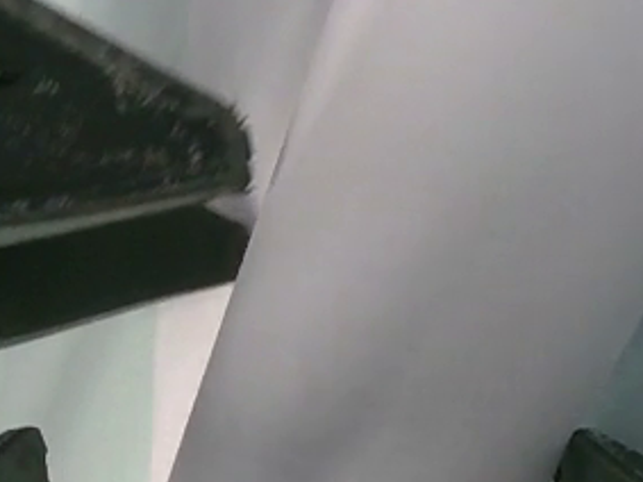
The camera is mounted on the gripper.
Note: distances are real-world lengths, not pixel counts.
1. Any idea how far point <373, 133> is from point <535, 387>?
4.4cm
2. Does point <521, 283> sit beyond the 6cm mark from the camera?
yes
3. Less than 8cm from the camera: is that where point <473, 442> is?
no
